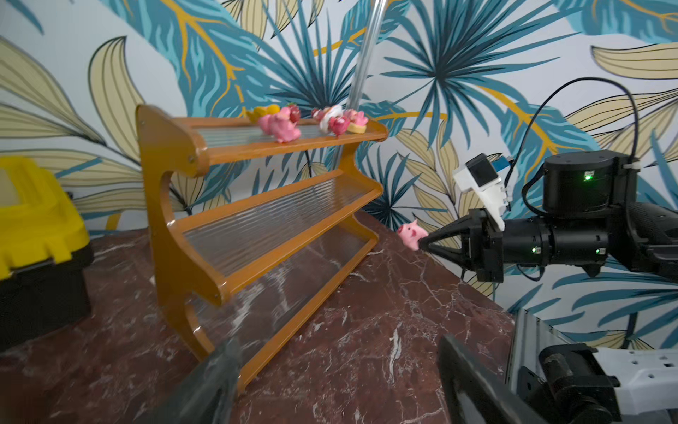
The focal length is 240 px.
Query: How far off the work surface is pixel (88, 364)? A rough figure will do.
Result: ~0 centimeters
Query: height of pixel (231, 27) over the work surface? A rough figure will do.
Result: ~40 centimeters
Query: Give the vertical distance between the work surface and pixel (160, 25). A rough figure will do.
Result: ~37 centimeters
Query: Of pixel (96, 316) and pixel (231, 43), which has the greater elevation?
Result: pixel (231, 43)
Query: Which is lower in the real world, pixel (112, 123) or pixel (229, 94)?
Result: pixel (112, 123)
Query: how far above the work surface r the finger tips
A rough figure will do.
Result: ~31 centimeters
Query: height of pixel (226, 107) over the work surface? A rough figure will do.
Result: ~25 centimeters
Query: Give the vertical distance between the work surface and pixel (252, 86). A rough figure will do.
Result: ~30 centimeters
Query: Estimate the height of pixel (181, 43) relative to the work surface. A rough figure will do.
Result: ~35 centimeters
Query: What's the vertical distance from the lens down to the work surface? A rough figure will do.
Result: ~39 centimeters
